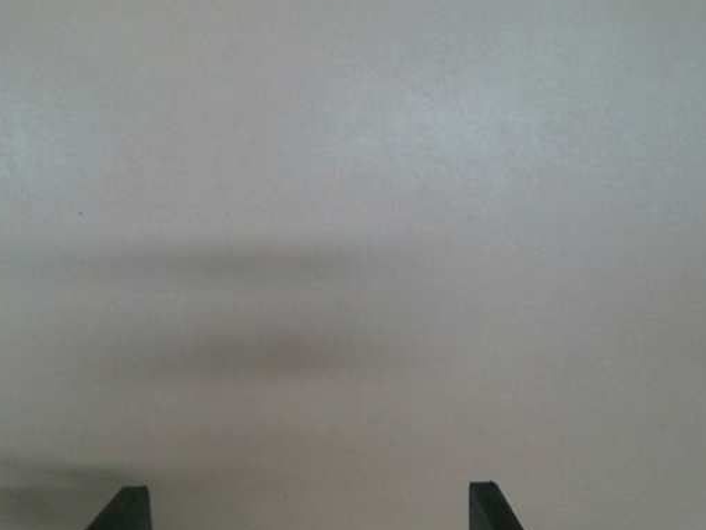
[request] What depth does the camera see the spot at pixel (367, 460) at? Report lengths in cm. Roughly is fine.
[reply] 56cm
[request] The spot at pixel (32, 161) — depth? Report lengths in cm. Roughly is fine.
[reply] 53cm
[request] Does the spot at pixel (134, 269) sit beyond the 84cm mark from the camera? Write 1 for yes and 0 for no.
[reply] 0
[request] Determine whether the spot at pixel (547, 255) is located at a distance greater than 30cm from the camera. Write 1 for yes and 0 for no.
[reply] 1
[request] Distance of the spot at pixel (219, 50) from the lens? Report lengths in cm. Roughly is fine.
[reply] 50cm
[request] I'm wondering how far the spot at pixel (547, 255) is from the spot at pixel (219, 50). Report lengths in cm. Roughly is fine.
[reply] 36cm
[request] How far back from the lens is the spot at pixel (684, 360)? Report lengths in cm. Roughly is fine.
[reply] 53cm
